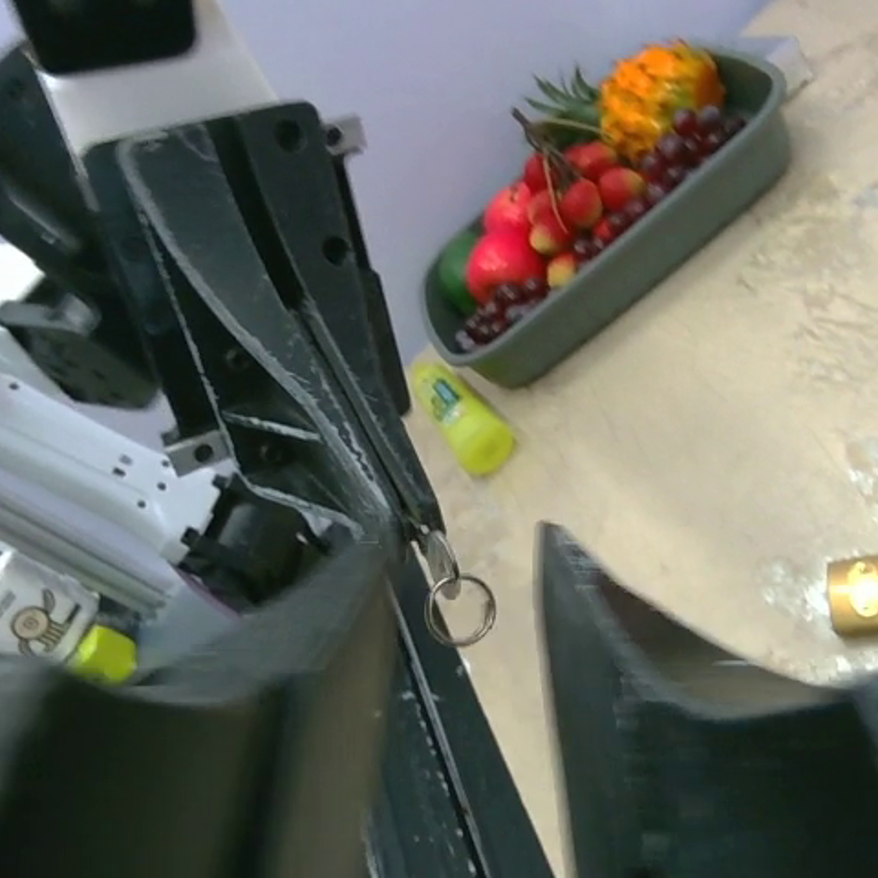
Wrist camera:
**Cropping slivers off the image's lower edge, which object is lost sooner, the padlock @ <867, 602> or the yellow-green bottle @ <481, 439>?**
The padlock.

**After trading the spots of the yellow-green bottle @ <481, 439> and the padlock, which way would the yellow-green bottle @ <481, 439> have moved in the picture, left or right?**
Right.

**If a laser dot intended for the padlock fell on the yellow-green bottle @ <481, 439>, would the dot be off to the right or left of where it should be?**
Left.

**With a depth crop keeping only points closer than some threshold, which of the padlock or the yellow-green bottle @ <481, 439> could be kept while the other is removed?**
The padlock.

